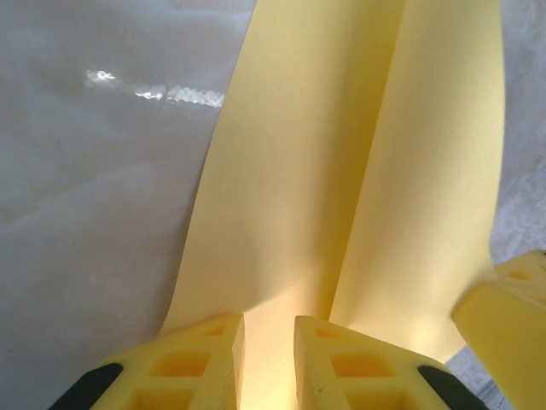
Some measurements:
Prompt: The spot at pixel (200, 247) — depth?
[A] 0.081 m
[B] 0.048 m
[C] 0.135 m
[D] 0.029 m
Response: A

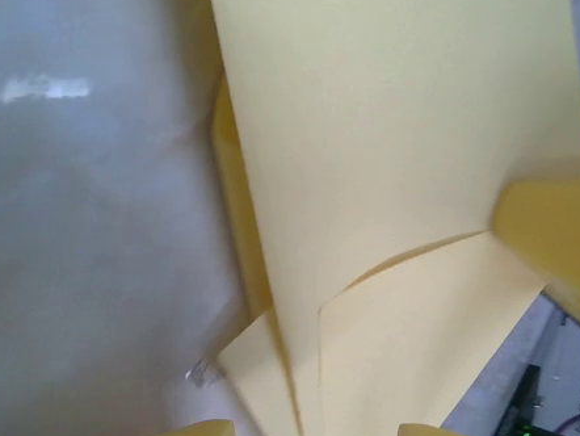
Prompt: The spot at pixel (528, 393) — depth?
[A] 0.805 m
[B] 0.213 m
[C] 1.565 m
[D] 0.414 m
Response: D

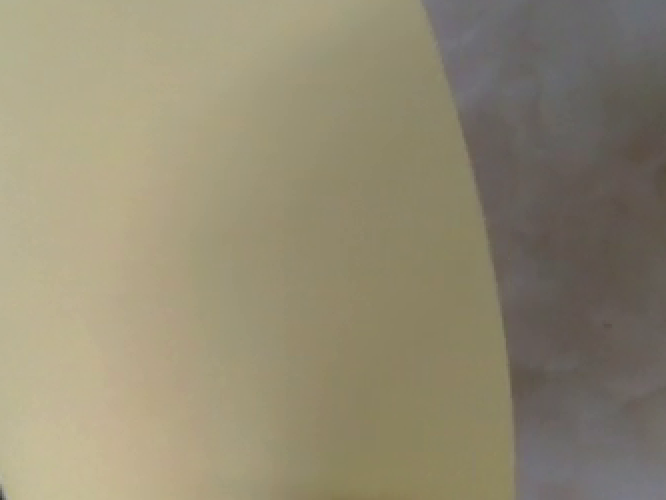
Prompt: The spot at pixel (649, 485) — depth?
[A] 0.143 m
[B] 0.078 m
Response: A

